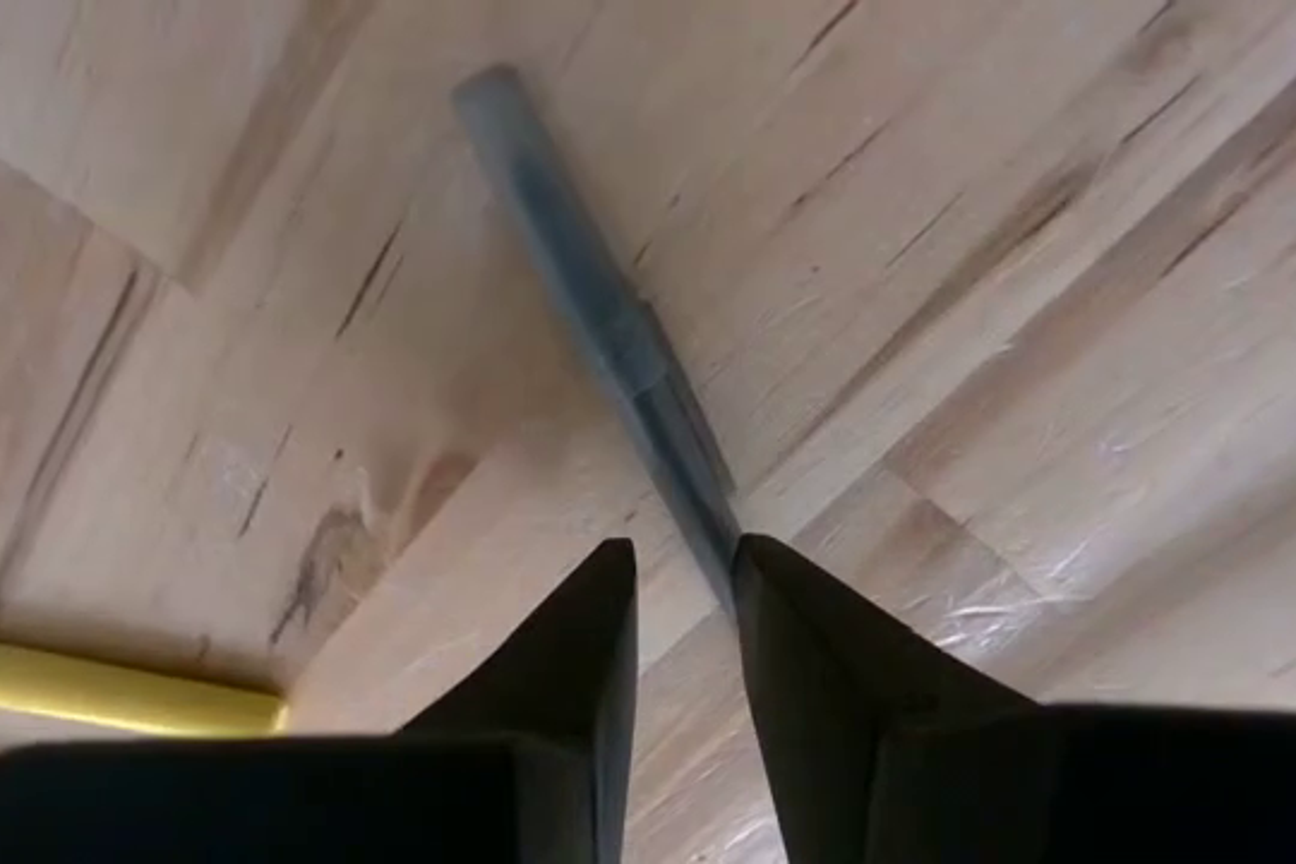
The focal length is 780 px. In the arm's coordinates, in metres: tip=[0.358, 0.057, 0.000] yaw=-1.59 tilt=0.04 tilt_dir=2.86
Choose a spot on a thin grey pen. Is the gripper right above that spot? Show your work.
Thin grey pen: pixel (601, 337)
Going straight down, the gripper lands at: (679, 535)
Error right in the image ≈ -0.012 m
Error up in the image ≈ 0.031 m
Image right, in the arm's axes = (cos(yaw), sin(yaw)) = (cos(-1.59), sin(-1.59)) = (-0.019, -1.000)
Image up, in the arm's axes = (-sin(yaw), cos(yaw)) = (1.000, -0.019)
Move = error right · image right + error up · image up = -0.012 · (-0.019, -1.000) + 0.031 · (1.000, -0.019) = (0.031, 0.011) m
Target = tip + move = (0.358, 0.057) + (0.031, 0.011) = (0.389, 0.068) m
Distance to move = √(0.031² + 0.011²) = 0.033 m
Lined up (within 0.02 m)? 0.033 ≥ 0.02, so no
